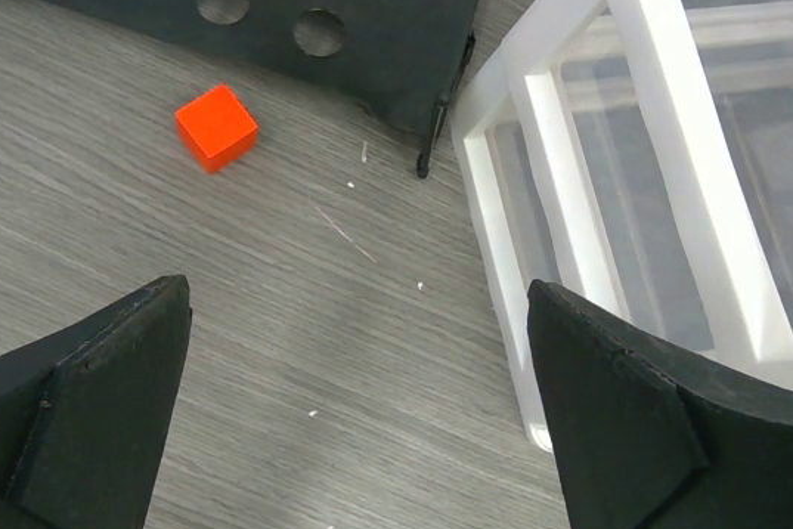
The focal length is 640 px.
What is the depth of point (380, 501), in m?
0.263
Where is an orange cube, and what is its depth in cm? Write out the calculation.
Location: (216, 126)
Edges: (187, 147), (245, 108)
Size in pixels = sqrt((245 - 187)**2 + (147 - 108)**2) = 70 px
Actual size ~ 2.9 cm
Distance from the camera = focal length * actual size / size in pixels = 640 * 2.9 / 70 = 26.5 cm
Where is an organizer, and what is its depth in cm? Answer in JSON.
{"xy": [657, 86], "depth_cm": 16.8}
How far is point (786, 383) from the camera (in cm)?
14.5
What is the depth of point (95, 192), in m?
0.268
